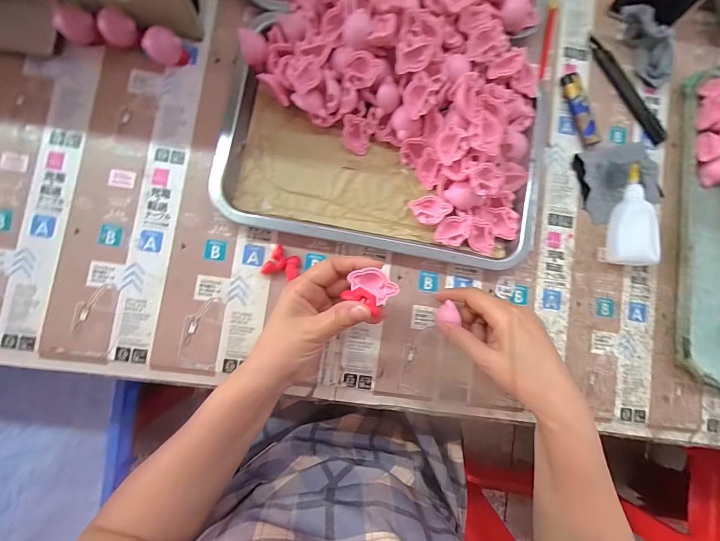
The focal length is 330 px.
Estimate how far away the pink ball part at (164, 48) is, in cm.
31.4
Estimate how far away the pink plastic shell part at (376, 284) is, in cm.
25.2
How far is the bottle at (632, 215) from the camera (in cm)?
34.3
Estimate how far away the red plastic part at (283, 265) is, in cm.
31.4
